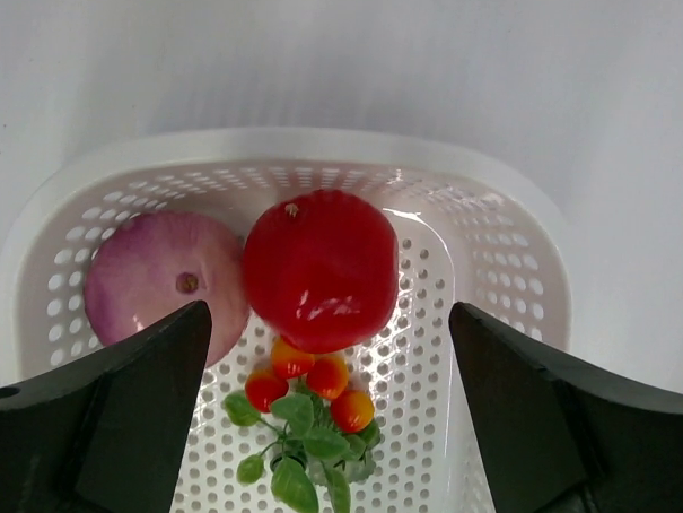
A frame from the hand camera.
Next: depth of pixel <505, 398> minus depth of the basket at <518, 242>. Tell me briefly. Roughly -9.3 cm.
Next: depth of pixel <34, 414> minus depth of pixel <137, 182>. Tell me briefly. Roughly -11.7 cm.
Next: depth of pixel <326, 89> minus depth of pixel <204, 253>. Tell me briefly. Roughly 3.8 cm.
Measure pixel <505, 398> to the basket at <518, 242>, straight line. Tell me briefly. Approximately 11.0 cm.
